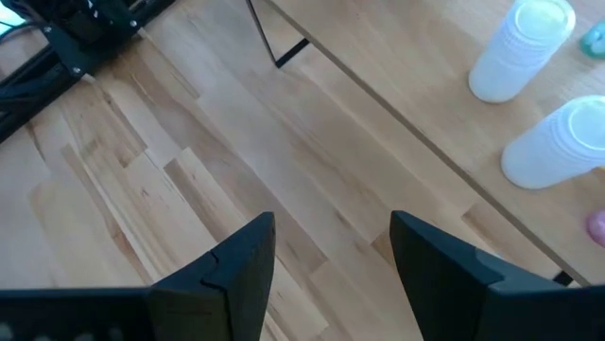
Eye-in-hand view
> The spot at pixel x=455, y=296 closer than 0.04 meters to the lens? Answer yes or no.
No.
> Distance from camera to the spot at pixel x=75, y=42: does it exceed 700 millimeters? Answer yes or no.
No.
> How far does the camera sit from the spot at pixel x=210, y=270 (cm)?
6.5 centimeters.
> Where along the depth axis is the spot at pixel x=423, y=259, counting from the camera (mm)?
81 millimeters.
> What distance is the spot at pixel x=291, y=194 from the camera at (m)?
0.366 meters.
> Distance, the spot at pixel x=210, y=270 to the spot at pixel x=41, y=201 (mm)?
494 millimeters.
